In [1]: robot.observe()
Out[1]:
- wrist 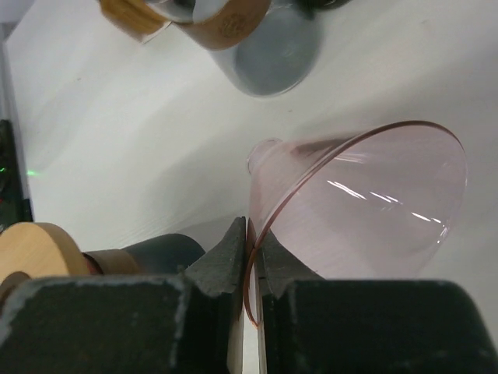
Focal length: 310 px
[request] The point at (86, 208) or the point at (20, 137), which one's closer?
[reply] The point at (86, 208)
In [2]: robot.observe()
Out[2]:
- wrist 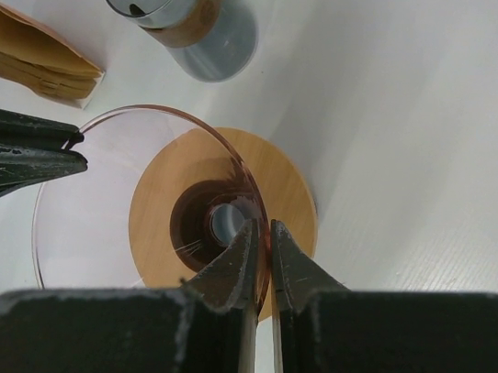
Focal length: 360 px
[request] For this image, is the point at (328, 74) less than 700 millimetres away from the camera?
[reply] Yes
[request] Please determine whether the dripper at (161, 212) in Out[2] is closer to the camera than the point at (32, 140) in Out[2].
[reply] No
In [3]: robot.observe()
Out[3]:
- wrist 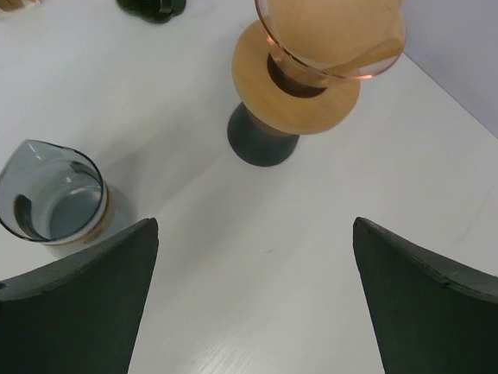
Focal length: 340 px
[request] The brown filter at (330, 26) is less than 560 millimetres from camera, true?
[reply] Yes
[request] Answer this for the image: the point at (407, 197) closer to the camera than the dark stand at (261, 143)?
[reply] No
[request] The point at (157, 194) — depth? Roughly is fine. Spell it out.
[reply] Three hundred eighty-five millimetres
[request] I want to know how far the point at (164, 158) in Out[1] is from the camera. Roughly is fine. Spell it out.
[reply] Three hundred twenty-eight millimetres
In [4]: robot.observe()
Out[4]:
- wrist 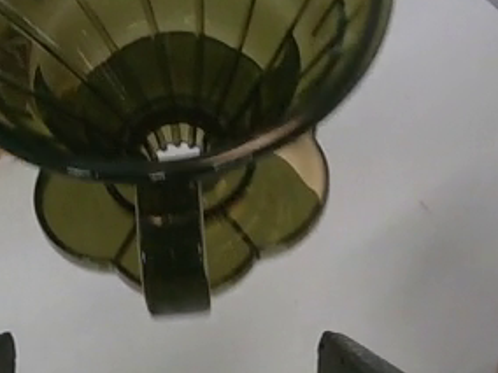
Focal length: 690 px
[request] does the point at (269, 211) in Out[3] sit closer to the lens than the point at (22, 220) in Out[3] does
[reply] No
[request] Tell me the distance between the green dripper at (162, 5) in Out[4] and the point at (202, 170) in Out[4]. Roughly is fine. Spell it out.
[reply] Eighty-six millimetres
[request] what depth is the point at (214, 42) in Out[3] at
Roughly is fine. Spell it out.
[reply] Four hundred sixty-two millimetres
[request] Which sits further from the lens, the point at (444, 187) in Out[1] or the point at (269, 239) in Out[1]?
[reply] The point at (444, 187) in Out[1]
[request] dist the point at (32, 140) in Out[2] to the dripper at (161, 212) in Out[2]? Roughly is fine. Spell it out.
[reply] Eighty-eight millimetres
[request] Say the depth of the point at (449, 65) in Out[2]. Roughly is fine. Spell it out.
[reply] Three hundred millimetres
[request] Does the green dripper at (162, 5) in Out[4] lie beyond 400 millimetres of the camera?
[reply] No
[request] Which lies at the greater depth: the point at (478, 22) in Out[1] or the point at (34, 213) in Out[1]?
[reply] The point at (34, 213) in Out[1]
